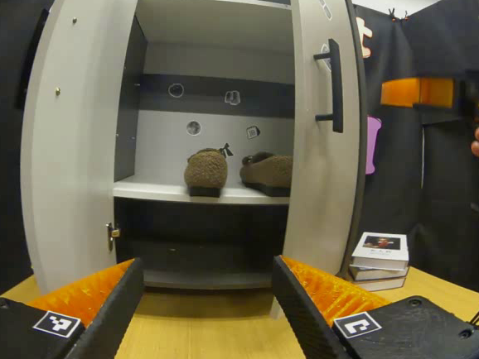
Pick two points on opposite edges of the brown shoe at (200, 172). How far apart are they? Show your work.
True size ≈ 7.4 cm
Edge pixels: (184, 172), (227, 172)
Size in the image = 227 − 184 = 43 px
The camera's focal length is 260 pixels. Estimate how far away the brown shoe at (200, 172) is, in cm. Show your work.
Distance = focal length × true size ÷ size in the image = 260 × 7.4 ÷ 43 = 44.7 cm
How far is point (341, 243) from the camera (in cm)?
46.3
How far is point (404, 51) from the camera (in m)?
1.013
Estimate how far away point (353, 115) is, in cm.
45.8
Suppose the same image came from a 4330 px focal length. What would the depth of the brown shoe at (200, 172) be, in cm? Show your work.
Distance = focal length × true size ÷ size in the image = 4330 × 7.4 ÷ 43 = 745.2 cm
